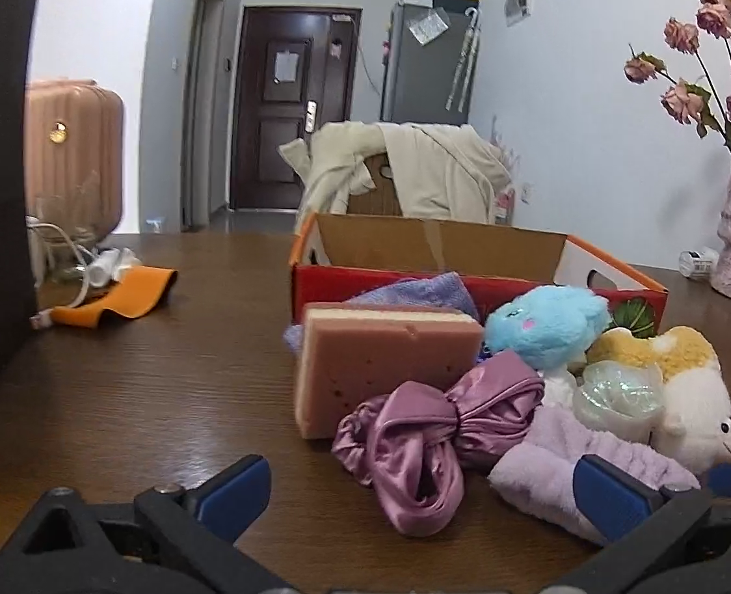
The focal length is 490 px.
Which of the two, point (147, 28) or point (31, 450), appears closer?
point (31, 450)

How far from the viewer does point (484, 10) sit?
2626 mm

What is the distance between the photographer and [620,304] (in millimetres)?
374

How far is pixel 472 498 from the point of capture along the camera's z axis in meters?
0.232

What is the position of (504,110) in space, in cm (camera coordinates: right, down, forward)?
(67.7, -96.1, 227.4)

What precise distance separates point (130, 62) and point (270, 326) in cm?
268.4

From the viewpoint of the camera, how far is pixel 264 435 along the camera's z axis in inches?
10.86

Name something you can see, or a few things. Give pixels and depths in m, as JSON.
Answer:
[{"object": "red cardboard box", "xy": [614, 270], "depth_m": 0.467}, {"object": "satin scrunchie", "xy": [426, 440], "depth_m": 0.225}, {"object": "wooden table", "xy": [101, 401], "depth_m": 0.292}]

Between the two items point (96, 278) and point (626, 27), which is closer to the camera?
point (96, 278)

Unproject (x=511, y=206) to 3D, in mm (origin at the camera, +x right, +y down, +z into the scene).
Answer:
(652, -418, 2113)

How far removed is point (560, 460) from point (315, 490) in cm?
12.4

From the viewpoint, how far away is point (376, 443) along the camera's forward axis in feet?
0.671

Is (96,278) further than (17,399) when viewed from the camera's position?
Yes

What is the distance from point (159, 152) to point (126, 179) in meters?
0.403

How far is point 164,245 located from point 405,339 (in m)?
0.534

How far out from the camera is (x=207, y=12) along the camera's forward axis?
346.0cm

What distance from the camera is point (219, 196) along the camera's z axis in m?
4.542

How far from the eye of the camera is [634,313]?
0.378m
